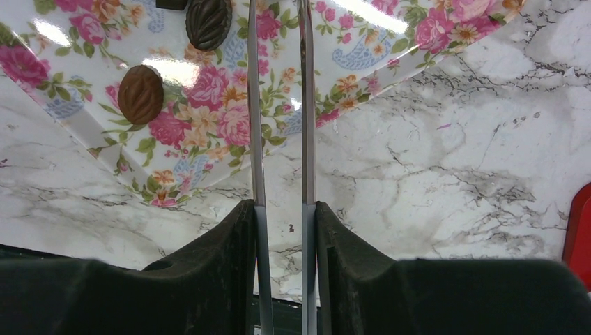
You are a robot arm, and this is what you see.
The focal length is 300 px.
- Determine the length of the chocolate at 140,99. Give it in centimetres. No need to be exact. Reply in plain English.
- The overall length of the chocolate at 140,99 works out to 4 centimetres.
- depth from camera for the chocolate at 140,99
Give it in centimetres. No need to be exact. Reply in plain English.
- The chocolate at 140,99 has a depth from the camera of 18 centimetres.
